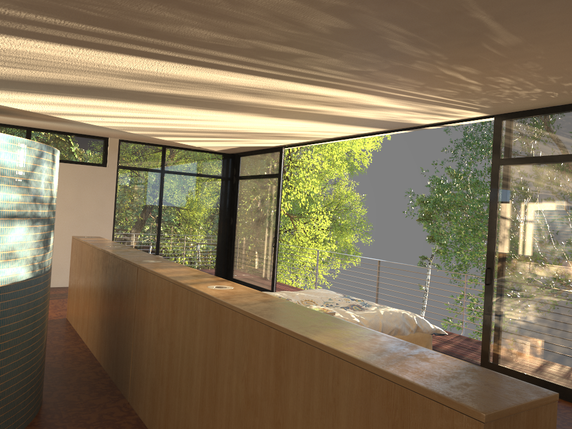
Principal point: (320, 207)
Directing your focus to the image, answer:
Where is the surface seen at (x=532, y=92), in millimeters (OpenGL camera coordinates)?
(1409, 764, -3288)

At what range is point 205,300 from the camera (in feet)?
8.08

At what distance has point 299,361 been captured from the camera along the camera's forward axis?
1.74m

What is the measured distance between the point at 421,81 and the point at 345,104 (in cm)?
79

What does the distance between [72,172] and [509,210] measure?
6669 mm

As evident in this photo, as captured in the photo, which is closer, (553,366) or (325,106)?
(325,106)

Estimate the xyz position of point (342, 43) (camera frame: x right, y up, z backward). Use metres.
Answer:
(0.08, 0.56, -1.68)

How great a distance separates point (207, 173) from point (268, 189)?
161cm

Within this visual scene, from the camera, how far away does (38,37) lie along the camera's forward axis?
4.57 feet

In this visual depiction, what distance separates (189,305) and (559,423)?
2810mm

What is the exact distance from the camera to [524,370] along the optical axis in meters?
4.39

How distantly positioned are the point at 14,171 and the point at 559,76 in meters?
3.03

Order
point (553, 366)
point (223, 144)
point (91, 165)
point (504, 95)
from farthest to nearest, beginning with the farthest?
point (91, 165) > point (223, 144) > point (553, 366) > point (504, 95)

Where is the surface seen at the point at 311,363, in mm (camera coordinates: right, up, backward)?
(-32, -532, -1682)

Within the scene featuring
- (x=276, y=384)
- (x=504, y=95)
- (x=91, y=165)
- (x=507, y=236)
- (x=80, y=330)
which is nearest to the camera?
(x=276, y=384)

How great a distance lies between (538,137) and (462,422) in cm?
380

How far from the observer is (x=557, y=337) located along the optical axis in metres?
4.17

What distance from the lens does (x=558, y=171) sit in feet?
13.9

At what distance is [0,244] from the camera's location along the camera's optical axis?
2.66m

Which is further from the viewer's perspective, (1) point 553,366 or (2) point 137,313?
(1) point 553,366

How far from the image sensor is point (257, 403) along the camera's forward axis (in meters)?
1.97

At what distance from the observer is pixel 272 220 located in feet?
27.1

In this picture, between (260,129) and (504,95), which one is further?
(260,129)
